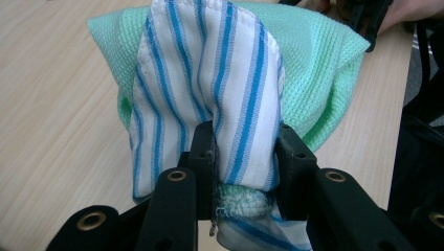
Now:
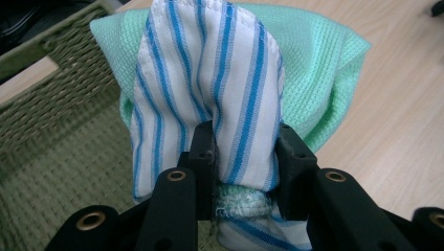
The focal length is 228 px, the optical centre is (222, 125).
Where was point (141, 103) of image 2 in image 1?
moved
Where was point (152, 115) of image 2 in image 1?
moved
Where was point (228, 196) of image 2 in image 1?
moved
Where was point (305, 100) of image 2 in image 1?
moved
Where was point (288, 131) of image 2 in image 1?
on the gripper
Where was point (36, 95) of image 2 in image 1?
out of view
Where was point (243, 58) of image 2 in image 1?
moved
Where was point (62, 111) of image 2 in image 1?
out of view
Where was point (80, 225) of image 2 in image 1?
on the gripper
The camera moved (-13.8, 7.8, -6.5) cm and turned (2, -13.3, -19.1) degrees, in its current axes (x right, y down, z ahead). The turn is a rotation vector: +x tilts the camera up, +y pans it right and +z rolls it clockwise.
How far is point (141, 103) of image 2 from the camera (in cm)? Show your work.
In image 1: it moved, so can't triangulate
Depth ~ 10.3 cm
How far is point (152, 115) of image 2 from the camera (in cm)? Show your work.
In image 1: it moved, so can't triangulate
Depth ~ 10.6 cm
